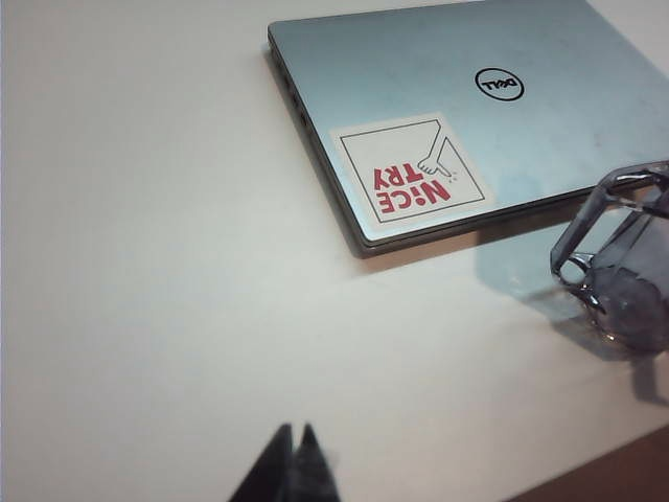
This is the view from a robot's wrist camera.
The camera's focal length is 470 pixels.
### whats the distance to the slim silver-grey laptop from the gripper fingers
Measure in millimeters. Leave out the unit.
310

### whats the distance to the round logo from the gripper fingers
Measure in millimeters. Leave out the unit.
361

